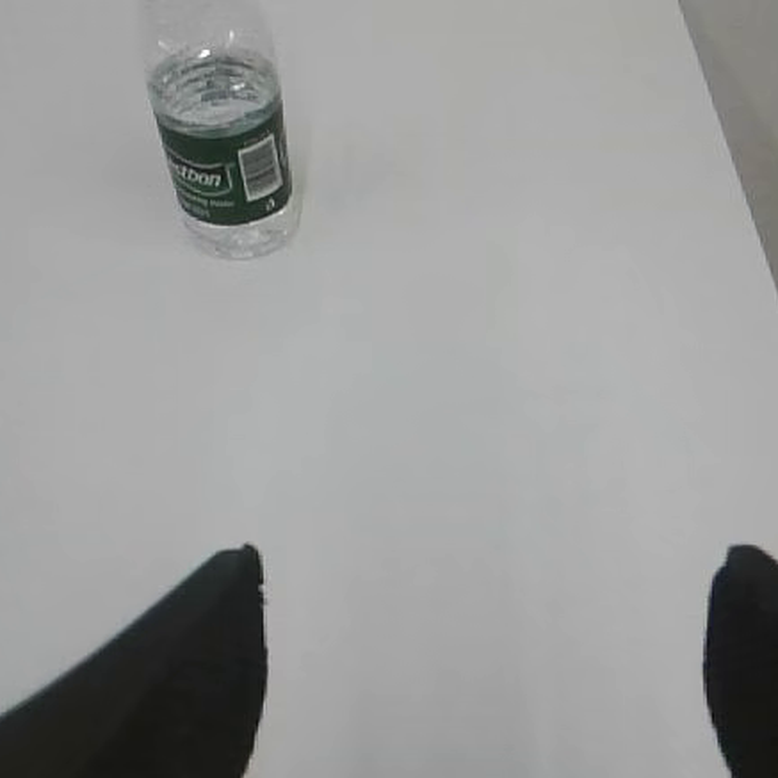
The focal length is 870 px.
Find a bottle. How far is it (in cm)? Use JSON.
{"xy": [210, 61], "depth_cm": 39.0}
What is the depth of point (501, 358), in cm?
43.4
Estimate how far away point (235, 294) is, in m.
0.448
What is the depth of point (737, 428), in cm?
41.4
